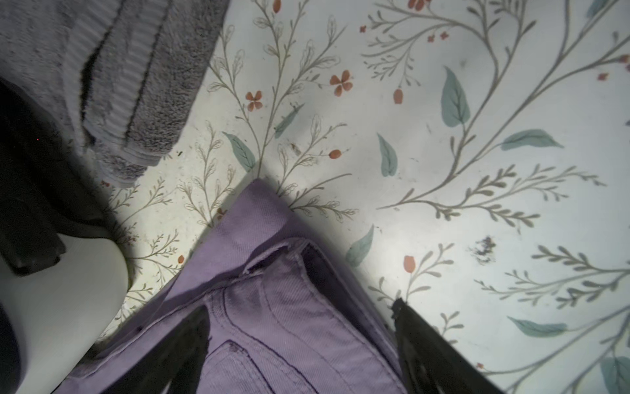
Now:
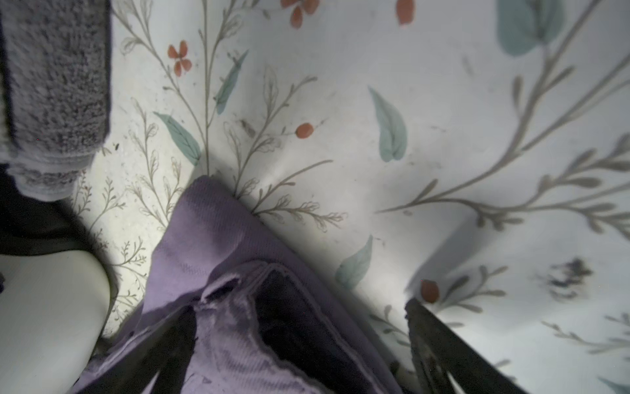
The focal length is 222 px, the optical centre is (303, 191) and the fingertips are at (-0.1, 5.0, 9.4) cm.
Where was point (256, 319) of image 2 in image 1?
[304, 267]
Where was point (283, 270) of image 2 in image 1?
[314, 244]
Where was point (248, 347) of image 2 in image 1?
[300, 283]
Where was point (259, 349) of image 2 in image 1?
[308, 283]
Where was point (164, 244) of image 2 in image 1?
[221, 226]
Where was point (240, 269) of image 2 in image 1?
[286, 240]
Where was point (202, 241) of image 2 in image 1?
[256, 223]
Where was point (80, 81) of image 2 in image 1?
[181, 105]
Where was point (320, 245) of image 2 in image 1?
[337, 232]
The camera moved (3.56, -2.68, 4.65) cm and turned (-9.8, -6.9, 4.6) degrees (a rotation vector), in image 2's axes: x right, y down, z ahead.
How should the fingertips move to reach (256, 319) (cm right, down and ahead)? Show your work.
In image 1: (304, 267)
Lens distortion: small
With the camera's turn undone = (304, 267) rotated by (9.8, 6.9, -4.6) degrees = (335, 226)
Disparity in y = 226 − 319 = -93 px
Pixels from centre = 226 − 191 = 35 px
Depth = (focal length × move down − pixels from centre × move ahead) ÷ disparity = (222 × (-2.68) − 35 × 4.65) ÷ (-93) = (-594.96 − 162.75) ÷ (-93) = -757.71 ÷ (-93) = 8.1 cm
Right of the camera ≈ -1.7 cm
Down from the camera ≈ 4.4 cm
Offset = (right, down, depth) − fingertips = (-1.7, 4.4, 8.1) − (-0.1, 5.0, 9.4) = (-1.6, -0.6, -1.3) cm
Between the fingers? maybe
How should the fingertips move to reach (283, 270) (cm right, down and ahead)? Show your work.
In image 1: (314, 244)
Lens distortion: small
With the camera's turn undone = (314, 244) rotated by (9.8, 6.9, -4.6) degrees = (343, 203)
Disparity in y = 203 − 270 = -67 px
Pixels from centre = 203 − 191 = 12 px
Depth = (focal length × move down − pixels from centre × move ahead) ÷ disparity = (222 × (-2.68) − 12 × 4.65) ÷ (-67) = (-594.96 − 55.8) ÷ (-67) = -650.76 ÷ (-67) = 9.7 cm
Right of the camera ≈ -0.9 cm
Down from the camera ≈ 3.2 cm
Offset = (right, down, depth) − fingertips = (-0.9, 3.2, 9.7) − (-0.1, 5.0, 9.4) = (-0.8, -1.8, 0.3) cm
Between the fingers? maybe
